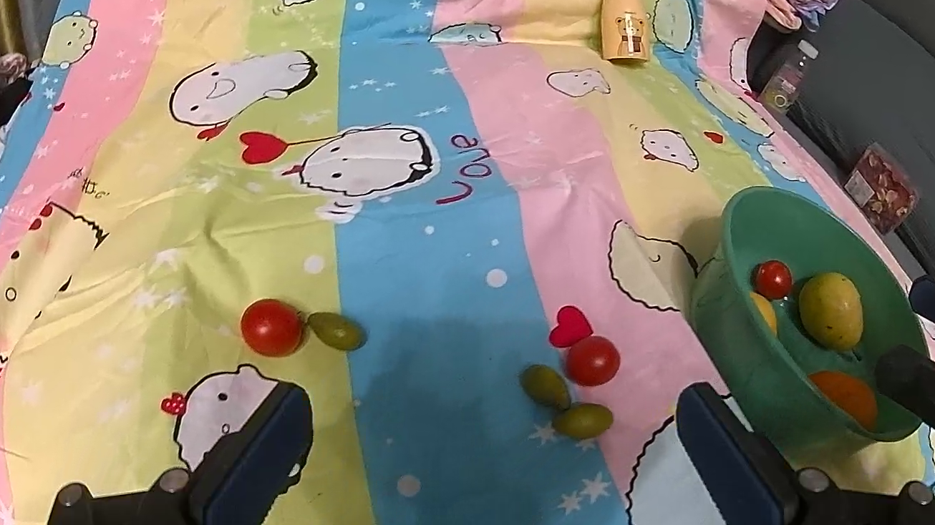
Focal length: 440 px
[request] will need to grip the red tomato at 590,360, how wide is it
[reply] about 29 mm
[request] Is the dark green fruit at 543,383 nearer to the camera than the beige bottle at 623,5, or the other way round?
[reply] the dark green fruit
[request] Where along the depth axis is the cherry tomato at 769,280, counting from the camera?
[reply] about 299 mm
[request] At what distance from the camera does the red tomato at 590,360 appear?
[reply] about 227 mm
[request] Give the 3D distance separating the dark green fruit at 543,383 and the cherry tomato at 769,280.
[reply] about 212 mm
